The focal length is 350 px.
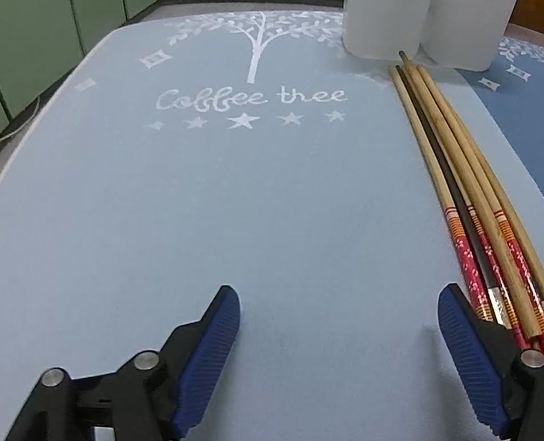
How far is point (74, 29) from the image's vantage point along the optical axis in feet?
4.039

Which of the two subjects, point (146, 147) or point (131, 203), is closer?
point (131, 203)

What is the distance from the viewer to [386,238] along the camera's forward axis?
15.3cm

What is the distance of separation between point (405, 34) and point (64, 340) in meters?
0.305

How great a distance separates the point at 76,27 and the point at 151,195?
1599mm

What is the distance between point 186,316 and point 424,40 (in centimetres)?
28.9

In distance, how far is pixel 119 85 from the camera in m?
0.249

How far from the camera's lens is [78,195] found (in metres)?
0.178

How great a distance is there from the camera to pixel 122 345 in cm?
12.7

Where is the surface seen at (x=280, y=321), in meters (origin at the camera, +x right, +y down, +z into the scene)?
(0.003, 0.039, 0.132)

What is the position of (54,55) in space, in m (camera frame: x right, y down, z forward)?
(-0.977, -0.664, 1.173)

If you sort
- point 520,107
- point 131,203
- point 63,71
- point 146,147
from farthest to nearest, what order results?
point 63,71
point 520,107
point 146,147
point 131,203

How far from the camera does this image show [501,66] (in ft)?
0.875

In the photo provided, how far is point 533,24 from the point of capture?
71.77 inches

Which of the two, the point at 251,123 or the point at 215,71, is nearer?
the point at 251,123

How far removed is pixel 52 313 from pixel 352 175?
0.540ft

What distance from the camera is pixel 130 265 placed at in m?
0.150
